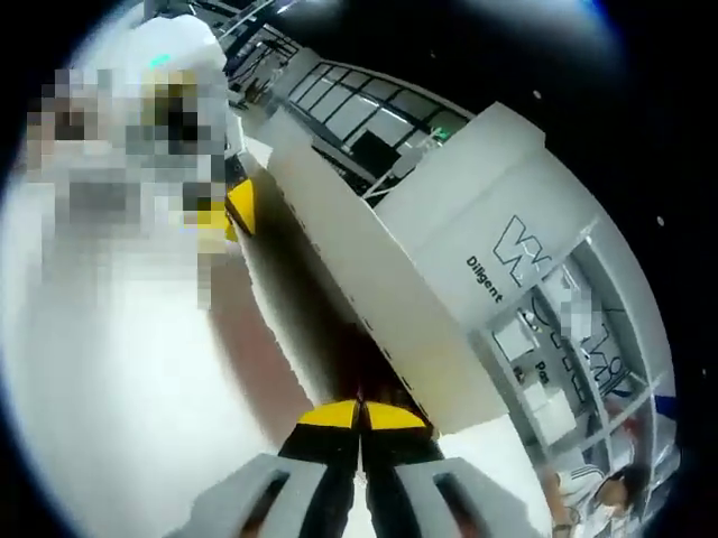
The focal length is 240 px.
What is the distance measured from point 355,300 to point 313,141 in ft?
6.54

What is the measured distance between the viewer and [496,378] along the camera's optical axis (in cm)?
189.8

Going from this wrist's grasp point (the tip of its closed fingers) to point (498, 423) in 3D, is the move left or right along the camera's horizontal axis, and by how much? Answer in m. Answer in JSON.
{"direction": "right", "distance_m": 0.360}

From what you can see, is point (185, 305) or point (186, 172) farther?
point (185, 305)

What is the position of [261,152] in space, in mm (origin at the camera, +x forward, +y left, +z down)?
(481, 247, -343)

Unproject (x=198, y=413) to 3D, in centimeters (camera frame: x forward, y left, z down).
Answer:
(11.0, 10.5, 7.9)

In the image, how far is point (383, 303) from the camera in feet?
0.41

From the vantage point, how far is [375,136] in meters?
3.00

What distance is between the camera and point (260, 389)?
159 mm

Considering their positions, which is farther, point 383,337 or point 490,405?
point 383,337

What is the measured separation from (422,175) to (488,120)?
107.8cm

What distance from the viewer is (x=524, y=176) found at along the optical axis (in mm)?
1841

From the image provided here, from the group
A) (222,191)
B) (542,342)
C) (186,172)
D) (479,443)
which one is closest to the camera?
(186,172)

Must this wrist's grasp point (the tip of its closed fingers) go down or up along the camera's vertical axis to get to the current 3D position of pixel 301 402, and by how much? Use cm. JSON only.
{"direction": "down", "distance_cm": 3.9}

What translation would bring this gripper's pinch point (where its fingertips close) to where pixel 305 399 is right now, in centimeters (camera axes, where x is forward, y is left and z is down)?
(5.5, 5.8, 3.8)

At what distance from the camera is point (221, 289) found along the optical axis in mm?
188

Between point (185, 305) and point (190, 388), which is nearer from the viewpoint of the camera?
point (190, 388)

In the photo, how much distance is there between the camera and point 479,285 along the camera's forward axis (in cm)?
216.8

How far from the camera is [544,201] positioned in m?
1.74

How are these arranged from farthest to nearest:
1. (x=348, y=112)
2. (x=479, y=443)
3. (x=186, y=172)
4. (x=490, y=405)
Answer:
(x=348, y=112) > (x=479, y=443) > (x=186, y=172) > (x=490, y=405)

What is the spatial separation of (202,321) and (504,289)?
7.914 ft

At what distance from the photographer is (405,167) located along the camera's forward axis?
213.0 cm

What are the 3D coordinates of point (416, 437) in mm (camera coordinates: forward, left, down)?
(75, -21, 55)

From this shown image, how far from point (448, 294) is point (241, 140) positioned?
2.43 metres

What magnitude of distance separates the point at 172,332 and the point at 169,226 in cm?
11.7

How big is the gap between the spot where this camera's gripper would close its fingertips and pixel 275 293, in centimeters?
10.2

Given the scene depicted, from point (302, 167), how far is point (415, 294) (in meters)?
0.12
